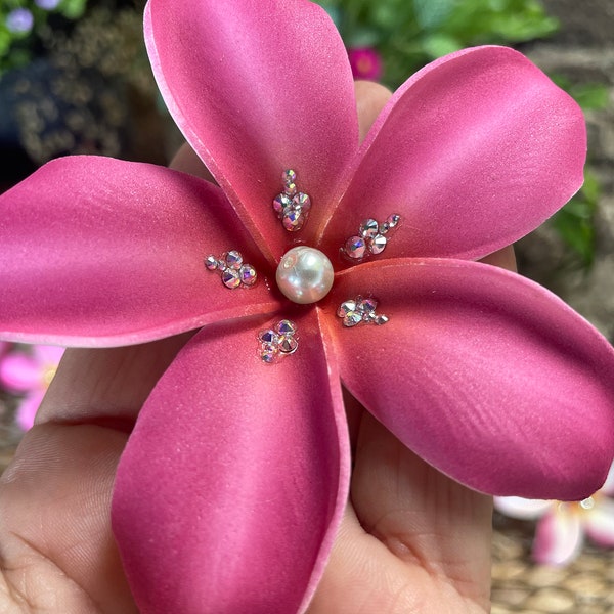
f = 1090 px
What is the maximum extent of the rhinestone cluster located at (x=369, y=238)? about 0.012m
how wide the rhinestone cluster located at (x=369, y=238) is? about 0.006m
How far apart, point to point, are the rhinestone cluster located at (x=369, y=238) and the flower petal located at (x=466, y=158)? about 0.022m
